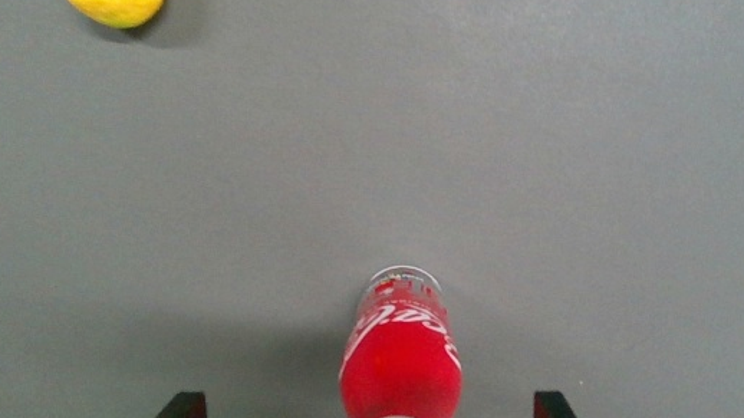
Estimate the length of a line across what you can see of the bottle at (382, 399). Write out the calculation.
True span ≈ 4.2 cm
Edges: (342, 399), (458, 399)
Span in the image = 458 - 342 = 116 px
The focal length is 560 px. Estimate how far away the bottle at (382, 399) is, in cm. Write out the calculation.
Distance from the camera = focal length · true span / span in the image = 560 · 4.2 / 116 = 20.3 cm
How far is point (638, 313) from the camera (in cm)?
34.1
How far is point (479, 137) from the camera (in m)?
0.33
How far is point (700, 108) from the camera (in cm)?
32.5
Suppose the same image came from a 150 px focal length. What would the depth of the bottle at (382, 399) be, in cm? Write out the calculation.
Distance from the camera = focal length · true span / span in the image = 150 · 4.2 / 116 = 5.4 cm
